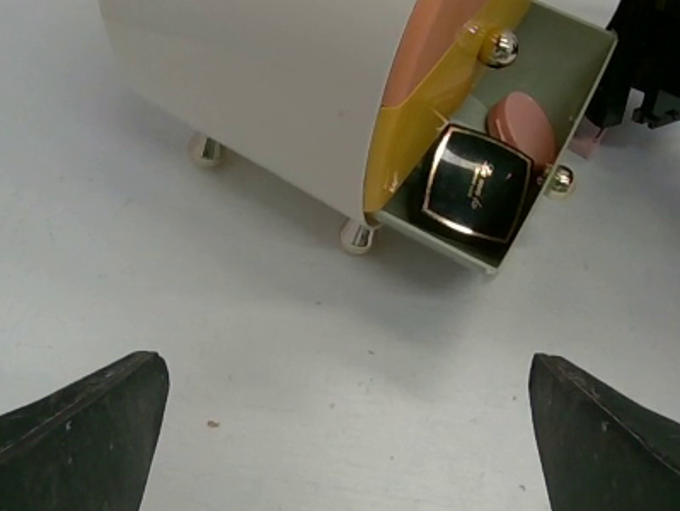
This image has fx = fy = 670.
Of the point at <239, 138> and the point at <285, 26>, the one with the larger depth is the point at <239, 138>.
The z-distance from the camera to the point at <525, 113> is 0.445 meters.
The scene depth at the point at <48, 460> is 0.099 meters.
In camera coordinates, the point at <215, 125> has a depth of 0.372 meters.
The distance from the point at <525, 113> to the point at <285, 26> is 0.211 meters.
The z-distance from the camera to the point at <345, 7> is 0.277 meters.
